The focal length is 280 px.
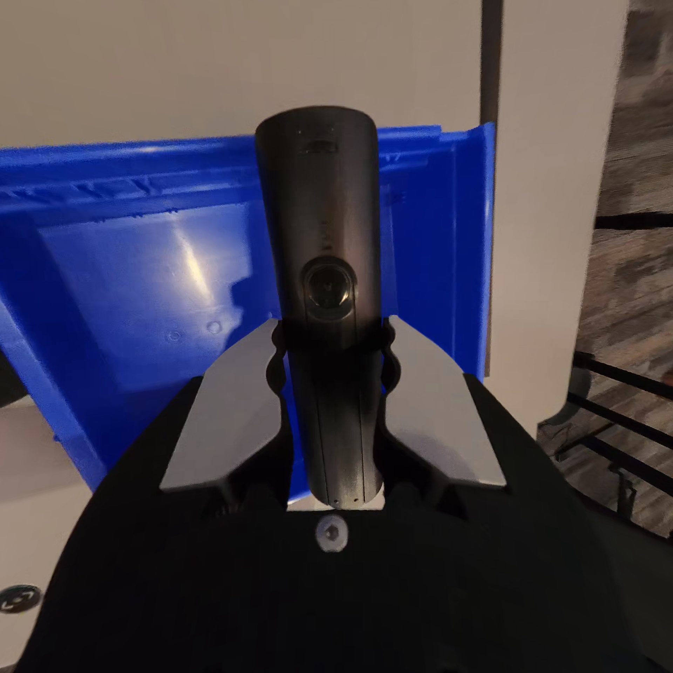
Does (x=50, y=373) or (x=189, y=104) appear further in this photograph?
(x=189, y=104)

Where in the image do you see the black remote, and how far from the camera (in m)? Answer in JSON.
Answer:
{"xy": [326, 277], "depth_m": 0.108}

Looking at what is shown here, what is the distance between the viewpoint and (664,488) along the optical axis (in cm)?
155.1

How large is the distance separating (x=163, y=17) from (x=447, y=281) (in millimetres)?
253

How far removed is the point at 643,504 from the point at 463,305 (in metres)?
4.07

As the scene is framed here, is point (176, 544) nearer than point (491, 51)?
Yes

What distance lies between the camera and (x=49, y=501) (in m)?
0.24

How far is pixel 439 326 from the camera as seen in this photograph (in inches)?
9.54

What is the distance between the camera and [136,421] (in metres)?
0.24

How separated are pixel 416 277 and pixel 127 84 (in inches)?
9.52

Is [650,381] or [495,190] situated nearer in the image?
[495,190]

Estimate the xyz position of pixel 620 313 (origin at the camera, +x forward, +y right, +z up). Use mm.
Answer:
(1641, 1651, 135)

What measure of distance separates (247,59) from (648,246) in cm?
224.2

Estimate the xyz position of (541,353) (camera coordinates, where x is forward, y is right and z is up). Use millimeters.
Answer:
(396, 287, -24)

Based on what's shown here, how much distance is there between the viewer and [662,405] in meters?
2.18

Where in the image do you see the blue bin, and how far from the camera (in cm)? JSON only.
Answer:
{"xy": [120, 277], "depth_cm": 20.7}

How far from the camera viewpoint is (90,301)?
205mm

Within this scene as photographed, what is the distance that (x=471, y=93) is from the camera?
25.3 cm

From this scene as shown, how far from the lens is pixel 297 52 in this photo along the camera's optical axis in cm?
20.3
